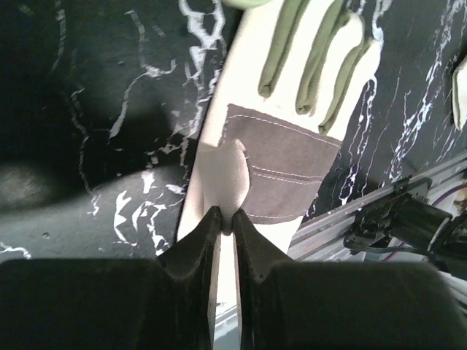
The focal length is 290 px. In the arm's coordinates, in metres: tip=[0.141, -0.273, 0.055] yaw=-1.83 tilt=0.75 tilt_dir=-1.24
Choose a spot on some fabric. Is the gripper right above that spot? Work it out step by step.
Fabric: at (461, 102)
Where the gripper would land: (212, 202)
Gap right in the image ≈ 0.426 m
Gap up in the image ≈ -0.004 m
Image right, in the arm's axes = (cos(yaw), sin(yaw)) = (cos(-1.83), sin(-1.83)) = (-0.256, -0.967)
Image up, in the arm's axes = (-sin(yaw), cos(yaw)) = (0.967, -0.256)
Move = gap right × image right + gap up × image up = 0.426 × (-0.256, -0.967) + (-0.004) × (0.967, -0.256) = (-0.113, -0.411) m
Target = tip + move = (0.141, -0.273) + (-0.113, -0.411) = (0.028, -0.684) m
Length of the move = √((-0.113)² + (-0.411)²) = 0.426 m
Lined up (within 0.02 m)? 0.426 ≥ 0.02, so no
